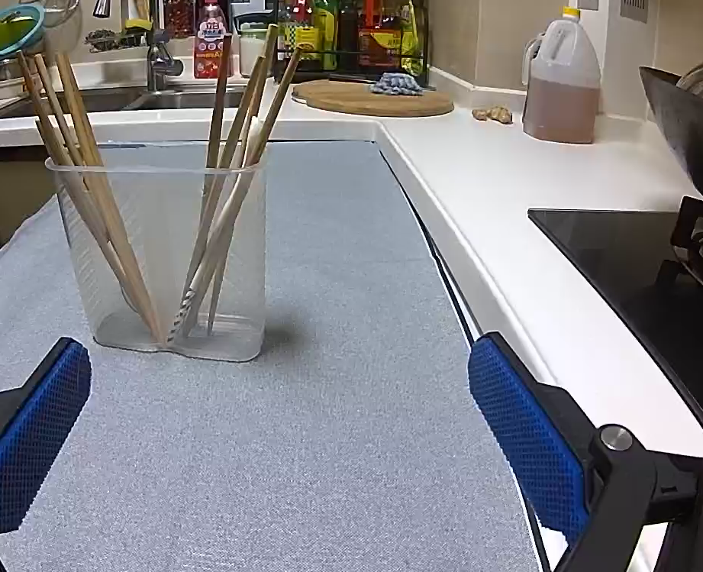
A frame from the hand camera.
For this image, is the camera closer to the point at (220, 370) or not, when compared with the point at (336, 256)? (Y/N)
Y
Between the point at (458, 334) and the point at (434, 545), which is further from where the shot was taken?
the point at (458, 334)
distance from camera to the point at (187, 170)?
10 inches
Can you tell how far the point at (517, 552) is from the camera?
9 inches
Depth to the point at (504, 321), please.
13 inches
